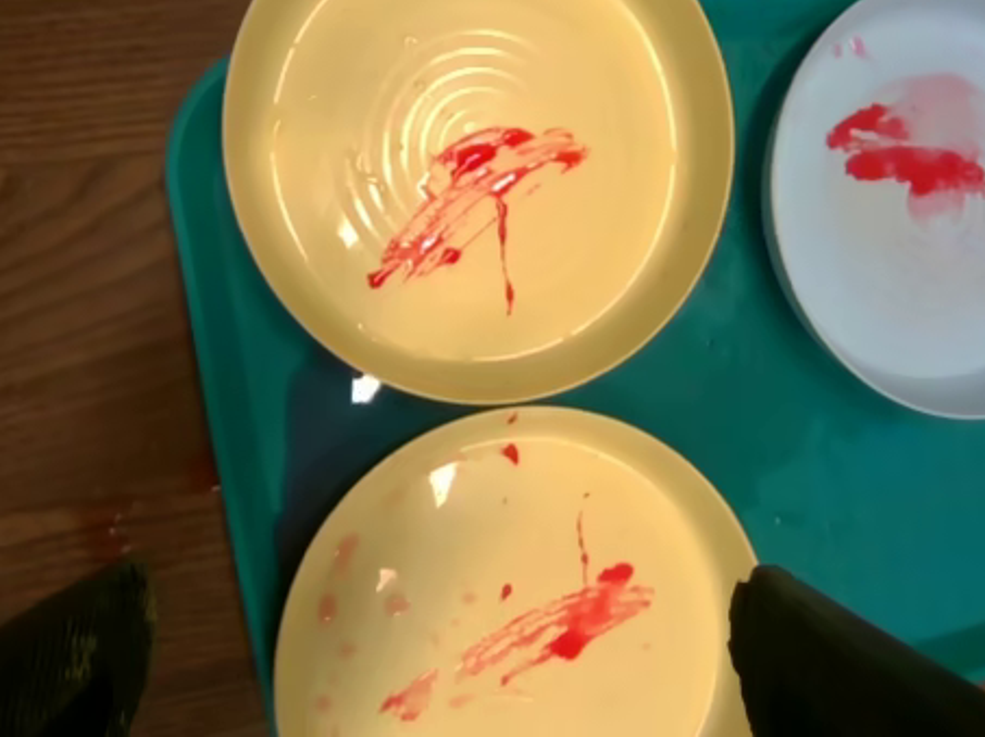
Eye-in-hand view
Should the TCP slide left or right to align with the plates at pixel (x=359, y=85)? Left.
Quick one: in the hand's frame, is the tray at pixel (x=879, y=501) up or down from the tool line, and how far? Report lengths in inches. Down 4.8 inches.
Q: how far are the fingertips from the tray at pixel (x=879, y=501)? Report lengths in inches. About 11.3 inches.
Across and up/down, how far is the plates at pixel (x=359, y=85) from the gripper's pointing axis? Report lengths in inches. Left 1.2 inches, then up 1.8 inches.
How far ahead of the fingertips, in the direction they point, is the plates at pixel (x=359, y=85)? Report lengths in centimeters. About 19.8 centimeters.
